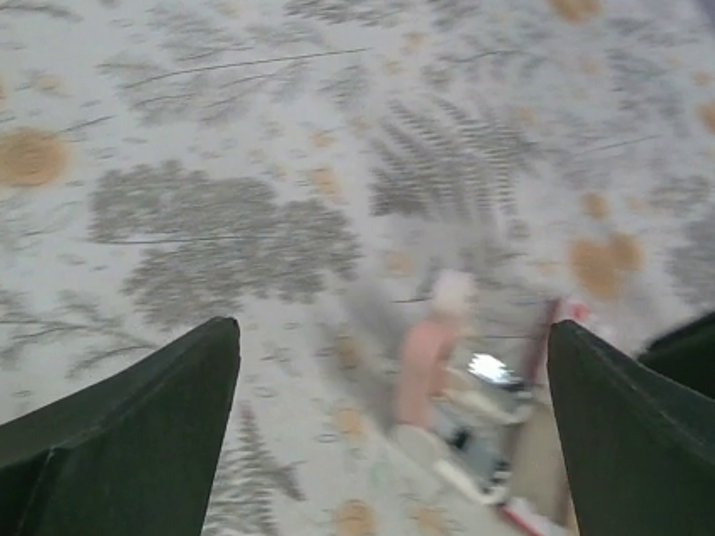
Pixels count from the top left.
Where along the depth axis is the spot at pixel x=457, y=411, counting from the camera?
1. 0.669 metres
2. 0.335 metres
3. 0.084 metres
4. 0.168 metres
2

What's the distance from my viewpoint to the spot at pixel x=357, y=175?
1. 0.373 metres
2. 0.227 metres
1

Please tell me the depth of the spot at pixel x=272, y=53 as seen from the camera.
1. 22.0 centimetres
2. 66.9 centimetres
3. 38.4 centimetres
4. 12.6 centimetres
3

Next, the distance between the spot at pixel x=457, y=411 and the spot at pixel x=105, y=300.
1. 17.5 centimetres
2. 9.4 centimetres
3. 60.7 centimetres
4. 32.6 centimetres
1

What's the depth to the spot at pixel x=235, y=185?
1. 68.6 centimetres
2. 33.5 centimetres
2

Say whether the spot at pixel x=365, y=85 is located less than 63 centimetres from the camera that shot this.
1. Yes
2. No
1

